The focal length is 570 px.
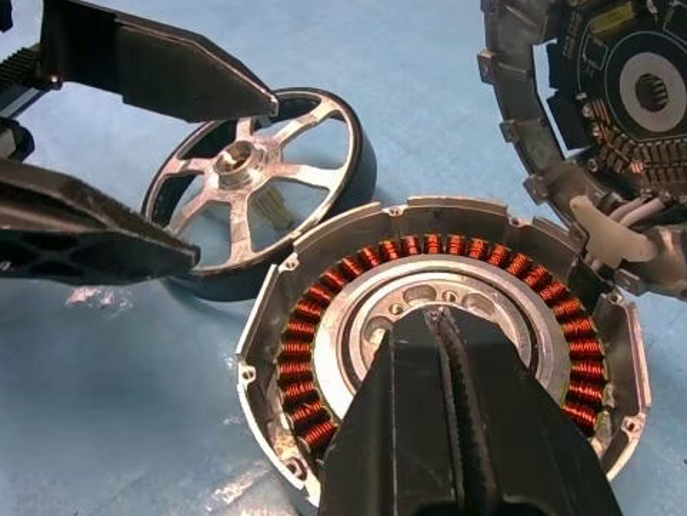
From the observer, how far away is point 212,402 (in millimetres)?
168

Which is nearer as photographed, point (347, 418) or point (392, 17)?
point (347, 418)

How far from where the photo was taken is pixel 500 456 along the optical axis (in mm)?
62

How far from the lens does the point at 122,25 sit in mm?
172

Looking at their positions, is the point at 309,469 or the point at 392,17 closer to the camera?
the point at 309,469

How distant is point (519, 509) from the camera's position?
5.8cm

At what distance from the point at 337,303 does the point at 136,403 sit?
0.233ft

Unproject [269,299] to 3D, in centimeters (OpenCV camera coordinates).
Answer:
(-2.0, 1.1, 15.2)

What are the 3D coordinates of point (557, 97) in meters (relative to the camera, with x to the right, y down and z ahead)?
(0.052, -0.038, 0.133)

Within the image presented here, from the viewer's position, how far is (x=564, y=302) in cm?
14.6

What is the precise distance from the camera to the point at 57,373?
183mm

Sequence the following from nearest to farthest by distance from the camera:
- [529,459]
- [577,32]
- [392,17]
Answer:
[529,459]
[577,32]
[392,17]

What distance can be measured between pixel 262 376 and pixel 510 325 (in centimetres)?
6.3

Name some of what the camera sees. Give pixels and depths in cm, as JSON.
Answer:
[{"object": "lid", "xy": [663, 106], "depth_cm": 10.8}]

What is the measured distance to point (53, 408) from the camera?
0.572ft

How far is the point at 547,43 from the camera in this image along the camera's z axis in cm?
12.8

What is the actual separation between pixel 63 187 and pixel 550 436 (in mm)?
110

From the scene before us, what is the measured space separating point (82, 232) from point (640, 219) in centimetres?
12.3
